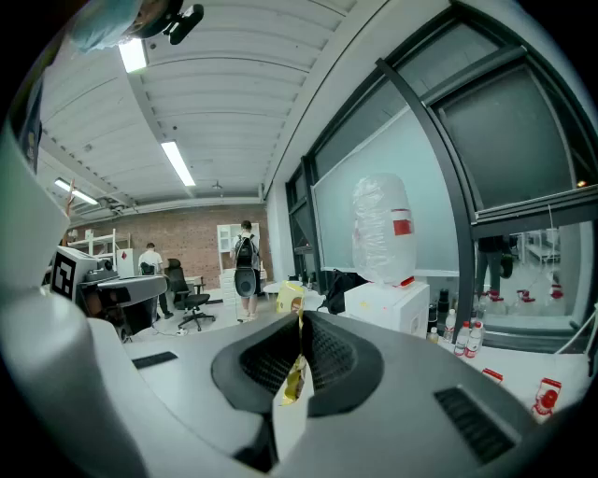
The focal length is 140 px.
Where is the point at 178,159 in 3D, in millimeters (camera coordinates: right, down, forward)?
(-1825, -1206, 1536)

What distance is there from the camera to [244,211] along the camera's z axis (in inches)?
154.90

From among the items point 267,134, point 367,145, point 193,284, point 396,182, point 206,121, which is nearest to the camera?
point 396,182

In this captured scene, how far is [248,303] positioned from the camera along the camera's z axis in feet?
8.570

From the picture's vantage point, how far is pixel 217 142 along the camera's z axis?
1.908 metres

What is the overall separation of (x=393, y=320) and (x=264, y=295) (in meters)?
3.880

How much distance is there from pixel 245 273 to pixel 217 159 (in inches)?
89.40

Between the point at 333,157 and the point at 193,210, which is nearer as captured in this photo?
the point at 333,157

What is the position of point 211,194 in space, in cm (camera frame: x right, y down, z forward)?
(-262.2, -132.6, 361.6)

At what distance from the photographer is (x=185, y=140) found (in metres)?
1.621

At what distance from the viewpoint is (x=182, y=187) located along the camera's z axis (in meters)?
2.840

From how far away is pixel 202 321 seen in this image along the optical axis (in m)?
2.222

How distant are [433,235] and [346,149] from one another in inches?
54.54

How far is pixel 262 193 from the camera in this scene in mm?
3824

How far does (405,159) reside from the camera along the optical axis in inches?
34.20

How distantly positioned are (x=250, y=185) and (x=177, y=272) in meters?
2.792

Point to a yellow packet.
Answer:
(291,297)

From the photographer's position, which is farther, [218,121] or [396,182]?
[218,121]
